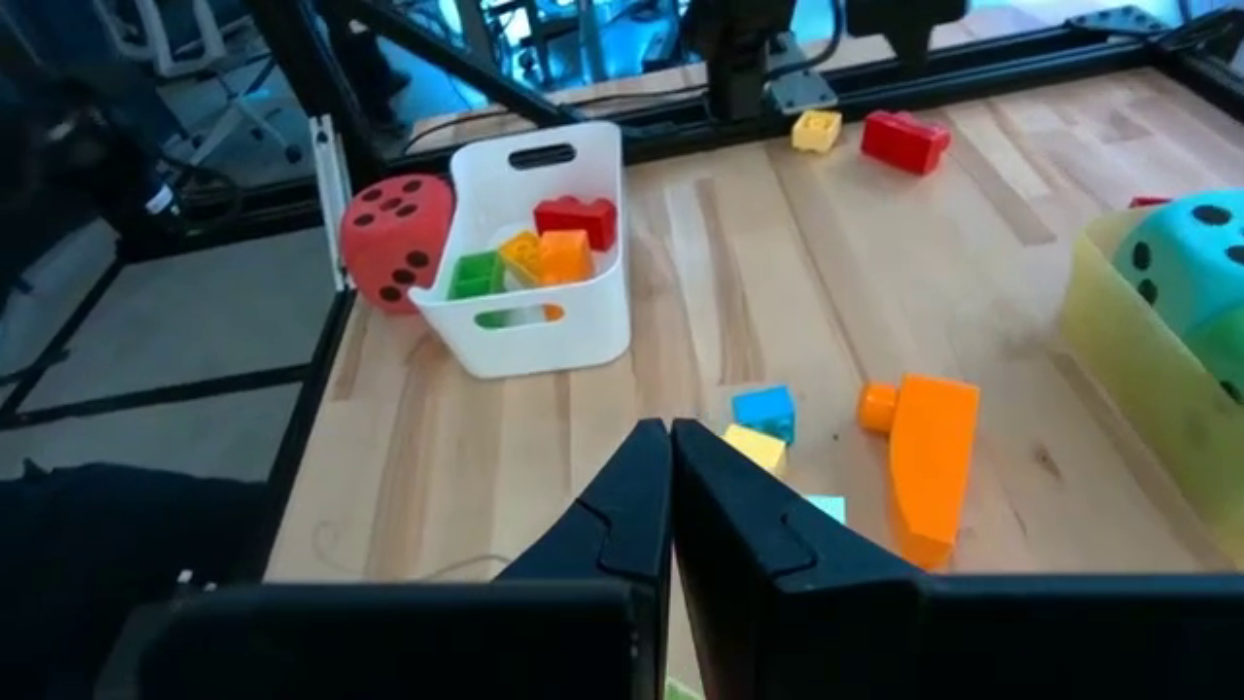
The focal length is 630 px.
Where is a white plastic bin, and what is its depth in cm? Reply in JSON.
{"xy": [533, 347], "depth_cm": 41.9}
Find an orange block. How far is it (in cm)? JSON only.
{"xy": [922, 411], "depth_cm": 33.0}
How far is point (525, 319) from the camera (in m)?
0.410
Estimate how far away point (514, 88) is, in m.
0.561
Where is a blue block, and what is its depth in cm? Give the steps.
Location: (762, 407)
Edge pixels: (733, 414), (794, 414)
Apparent size = 794 - 733 = 61 px
True size ≈ 3.2 cm
Depth = focal length × true size / apparent size = 630 × 3.2 / 61 = 33.0 cm
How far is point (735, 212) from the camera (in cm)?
52.4
